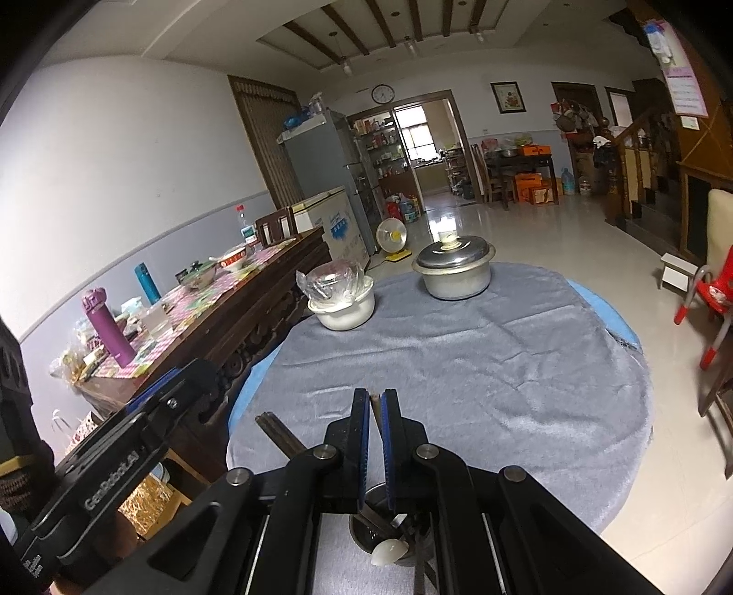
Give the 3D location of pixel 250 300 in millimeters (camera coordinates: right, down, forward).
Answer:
(-329, -60, 716)

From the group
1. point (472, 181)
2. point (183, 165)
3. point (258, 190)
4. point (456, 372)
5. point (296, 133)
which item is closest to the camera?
point (456, 372)

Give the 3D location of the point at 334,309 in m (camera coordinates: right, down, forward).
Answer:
(-0.089, -0.032, 0.674)

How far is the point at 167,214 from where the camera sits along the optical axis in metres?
1.349

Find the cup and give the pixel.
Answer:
[390,536]

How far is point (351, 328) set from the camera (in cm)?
72.4

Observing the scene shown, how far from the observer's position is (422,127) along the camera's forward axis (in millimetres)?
3924

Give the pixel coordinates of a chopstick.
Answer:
[374,408]

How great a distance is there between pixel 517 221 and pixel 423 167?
93.76 inches

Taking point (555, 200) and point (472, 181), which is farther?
point (472, 181)

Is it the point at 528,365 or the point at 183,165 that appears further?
the point at 183,165

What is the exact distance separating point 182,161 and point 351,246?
65.62 inches

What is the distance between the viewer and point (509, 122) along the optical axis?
329.0 centimetres

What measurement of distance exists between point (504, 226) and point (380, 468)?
10.432ft

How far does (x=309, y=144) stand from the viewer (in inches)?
103.05

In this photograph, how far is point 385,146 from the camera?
411.4 centimetres

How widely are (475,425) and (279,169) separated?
10.124 feet

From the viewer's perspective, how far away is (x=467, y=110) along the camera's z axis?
337.9 cm

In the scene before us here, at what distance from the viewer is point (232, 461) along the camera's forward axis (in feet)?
1.449
